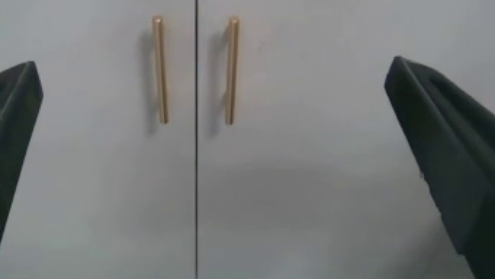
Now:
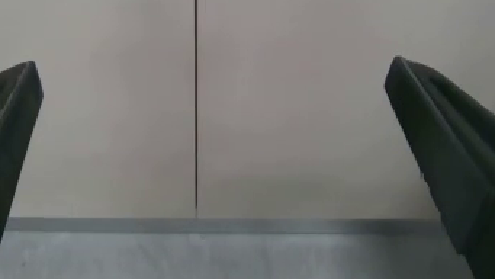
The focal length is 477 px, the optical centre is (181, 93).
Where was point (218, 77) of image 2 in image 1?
[215, 195]
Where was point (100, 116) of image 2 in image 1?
[118, 219]
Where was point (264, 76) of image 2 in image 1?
[252, 194]
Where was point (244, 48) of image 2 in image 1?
[236, 176]
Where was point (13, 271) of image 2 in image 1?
out of view
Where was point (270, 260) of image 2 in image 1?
out of view
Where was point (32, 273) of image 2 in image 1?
out of view
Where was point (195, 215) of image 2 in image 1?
out of view
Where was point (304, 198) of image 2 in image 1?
[288, 275]
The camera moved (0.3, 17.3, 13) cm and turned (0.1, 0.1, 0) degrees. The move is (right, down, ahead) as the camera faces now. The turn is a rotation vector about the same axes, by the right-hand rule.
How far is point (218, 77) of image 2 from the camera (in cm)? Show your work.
In image 1: (215, 195)
Lens distortion: small
Corrected for the turn = (215, 195) rotated by (-0.1, -0.1, 0) degrees = (214, 196)
Disparity in y = 196 - 77 = 119 px
Pixels from centre = 196 - 93 = 103 px
Depth = (focal length * move down - pixels from centre * move ahead) / disparity = (477 * 17.3 - 103 * 13) / 119 = (8252.1 - 1339) / 119 = 6913.1 / 119 = 58.1 cm
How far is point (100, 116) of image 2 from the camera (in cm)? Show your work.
In image 1: (118, 219)
Lens distortion: small
Corrected for the turn = (118, 219) rotated by (-0.1, -0.1, 0) degrees = (117, 220)
Disparity in y = 220 - 116 = 104 px
Pixels from centre = 220 - 93 = 127 px
Depth = (focal length * move down - pixels from centre * move ahead) / disparity = (477 * 17.3 - 127 * 13) / 104 = (8252.1 - 1651) / 104 = 6601.1 / 104 = 63.5 cm
